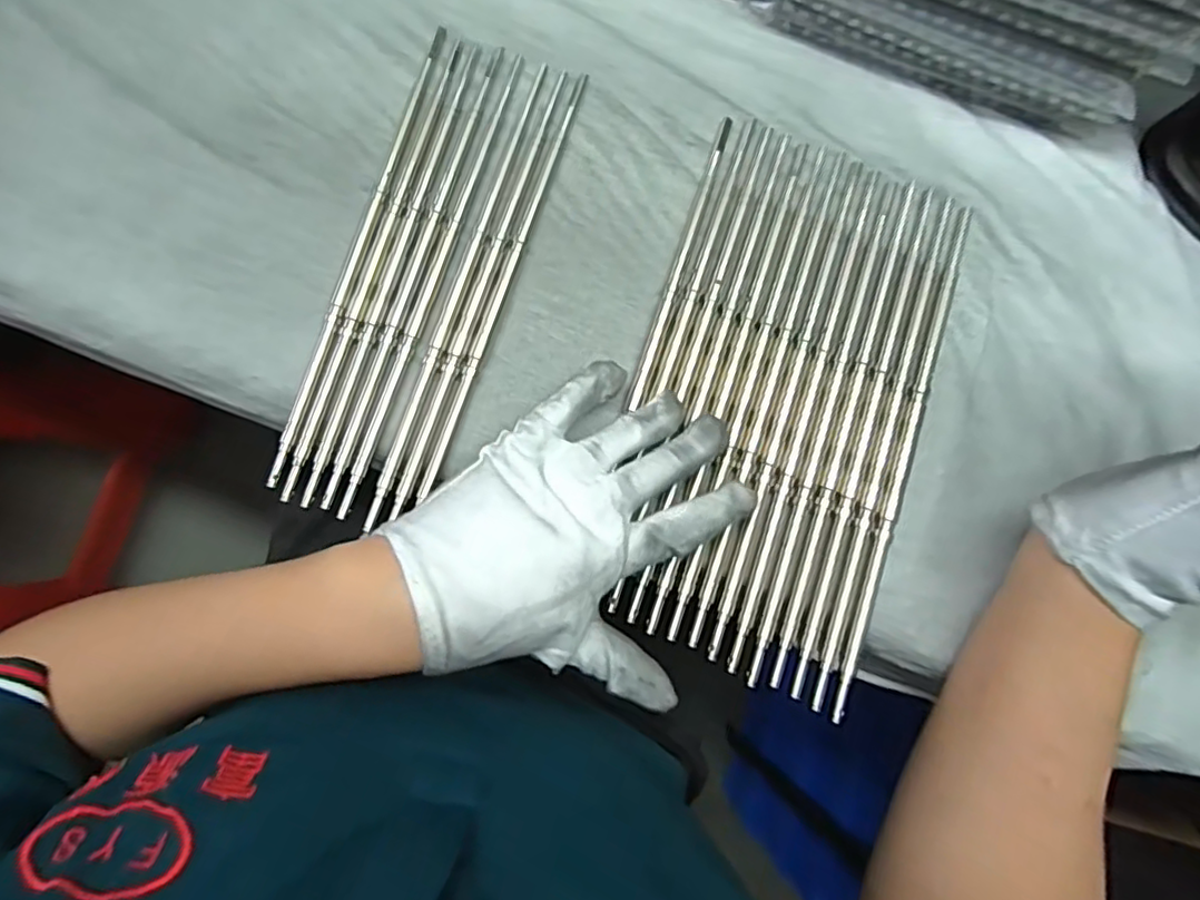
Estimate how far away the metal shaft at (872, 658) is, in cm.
32.1
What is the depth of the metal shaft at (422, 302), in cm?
34.2
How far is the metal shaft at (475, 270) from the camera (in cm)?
33.9
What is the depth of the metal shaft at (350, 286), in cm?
34.3
